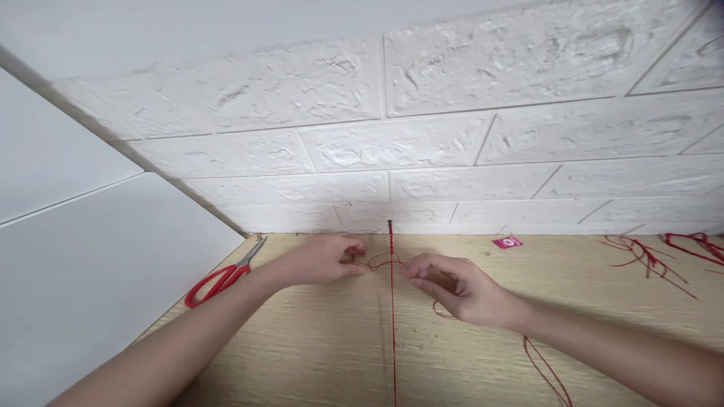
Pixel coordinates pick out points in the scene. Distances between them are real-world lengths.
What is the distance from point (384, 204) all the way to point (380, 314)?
0.20 meters

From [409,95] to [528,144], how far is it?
14.7 cm

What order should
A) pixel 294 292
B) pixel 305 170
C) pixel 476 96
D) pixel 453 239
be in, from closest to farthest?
pixel 476 96 → pixel 305 170 → pixel 294 292 → pixel 453 239

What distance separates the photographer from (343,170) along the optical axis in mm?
237

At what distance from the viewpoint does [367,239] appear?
0.36m

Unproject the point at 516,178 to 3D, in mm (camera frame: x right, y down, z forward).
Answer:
(193, -43, 229)

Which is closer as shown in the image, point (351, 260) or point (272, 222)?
point (351, 260)

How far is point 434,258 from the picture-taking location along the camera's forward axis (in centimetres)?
21.4

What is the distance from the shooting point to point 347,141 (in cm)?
20.2

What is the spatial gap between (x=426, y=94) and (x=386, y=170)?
0.11 meters

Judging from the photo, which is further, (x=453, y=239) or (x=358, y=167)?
(x=453, y=239)

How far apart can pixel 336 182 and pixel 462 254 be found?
0.889 ft

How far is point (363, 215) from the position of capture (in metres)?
0.32

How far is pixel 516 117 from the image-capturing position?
171mm

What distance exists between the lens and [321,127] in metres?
0.19

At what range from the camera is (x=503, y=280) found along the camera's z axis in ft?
0.88

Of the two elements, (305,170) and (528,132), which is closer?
(528,132)

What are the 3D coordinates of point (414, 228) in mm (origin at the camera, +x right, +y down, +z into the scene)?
(93, 64, 345)

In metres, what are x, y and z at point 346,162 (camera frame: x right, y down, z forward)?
(-0.025, -0.069, 0.225)

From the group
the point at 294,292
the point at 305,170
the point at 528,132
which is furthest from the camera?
the point at 294,292

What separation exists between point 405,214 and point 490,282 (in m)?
0.16

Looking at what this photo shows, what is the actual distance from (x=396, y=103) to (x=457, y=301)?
27.8 centimetres

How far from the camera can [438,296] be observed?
0.21m
